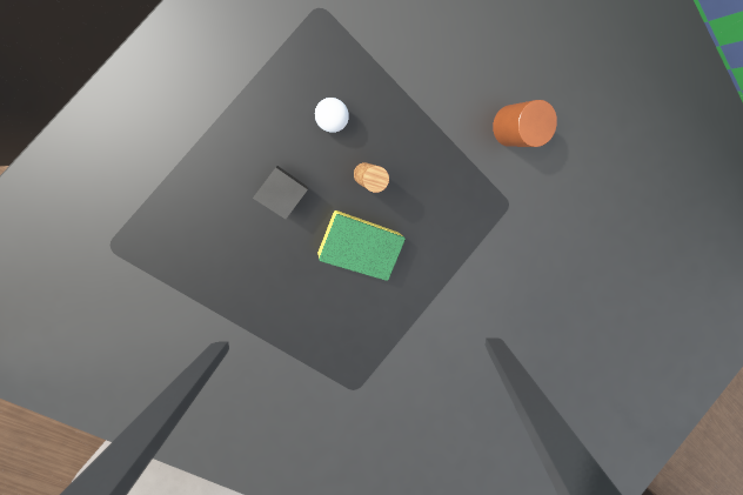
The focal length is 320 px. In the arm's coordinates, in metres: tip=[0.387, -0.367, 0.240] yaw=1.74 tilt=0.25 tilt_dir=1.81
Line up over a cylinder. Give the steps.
Cylinder: pixel (372, 176)
Going straight down, the gripper lands at: (316, 205)
Gap right in the picture ≈ 0.060 m
Gap up in the picture ≈ 0.042 m
Picture right, in the arm's axes = (cos(yaw), sin(yaw)) = (cos(1.74), sin(1.74)) = (-0.168, 0.986)
Picture up, in the arm's axes = (-sin(yaw), cos(yaw)) = (-0.986, -0.168)
Move = gap right × picture right + gap up × picture up = 0.060 × (-0.168, 0.986) + 0.042 × (-0.986, -0.168) = (-0.051, 0.052) m
Goal = tip + move = (0.387, -0.367) + (-0.051, 0.052) = (0.336, -0.315) m
Distance to move = √((-0.051)² + 0.052²) = 0.073 m
Lined up before moving (within 0.02 m)? 0.073 ≥ 0.02, so no
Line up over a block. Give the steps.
Block: pixel (281, 192)
Going straight down, the gripper lands at: (316, 205)
Gap right in the picture ≈ -0.041 m
Gap up in the picture ≈ 0.024 m
Picture right, in the arm's axes = (cos(yaw), sin(yaw)) = (cos(1.74), sin(1.74)) = (-0.168, 0.986)
Picture up, in the arm's axes = (-sin(yaw), cos(yaw)) = (-0.986, -0.168)
Move = gap right × picture right + gap up × picture up = -0.041 × (-0.168, 0.986) + 0.024 × (-0.986, -0.168) = (-0.017, -0.044) m
Goal = tip + move = (0.387, -0.367) + (-0.017, -0.044) = (0.370, -0.411) m
Distance to move = √((-0.017)² + (-0.044)²) = 0.047 m
Lined up before moving (within 0.02 m)? 0.047 ≥ 0.02, so no
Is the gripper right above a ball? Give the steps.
Ball: pixel (332, 114)
Going straight down, the gripper lands at: (316, 205)
Gap right in the picture ≈ 0.020 m
Gap up in the picture ≈ 0.111 m
Picture right, in the arm's axes = (cos(yaw), sin(yaw)) = (cos(1.74), sin(1.74)) = (-0.168, 0.986)
Picture up, in the arm's axes = (-sin(yaw), cos(yaw)) = (-0.986, -0.168)
Move = gap right × picture right + gap up × picture up = 0.020 × (-0.168, 0.986) + 0.111 × (-0.986, -0.168) = (-0.113, 0.001) m
Goal = tip + move = (0.387, -0.367) + (-0.113, 0.001) = (0.274, -0.366) m
Distance to move = √((-0.113)² + 0.001²) = 0.113 m
Lined up (within 0.02 m)? 0.113 ≥ 0.02, so no
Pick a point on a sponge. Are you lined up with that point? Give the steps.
Sponge: pixel (360, 246)
Going straight down, the gripper lands at: (316, 205)
Gap right in the picture ≈ 0.051 m
Gap up in the picture ≈ -0.051 m
Picture right, in the arm's axes = (cos(yaw), sin(yaw)) = (cos(1.74), sin(1.74)) = (-0.168, 0.986)
Picture up, in the arm's axes = (-sin(yaw), cos(yaw)) = (-0.986, -0.168)
Move = gap right × picture right + gap up × picture up = 0.051 × (-0.168, 0.986) + (-0.051) × (-0.986, -0.168) = (0.042, 0.059) m
Goal = tip + move = (0.387, -0.367) + (0.042, 0.059) = (0.429, -0.308) m
Distance to move = √(0.042² + 0.059²) = 0.072 m
Lined up (within 0.02 m)? 0.072 ≥ 0.02, so no
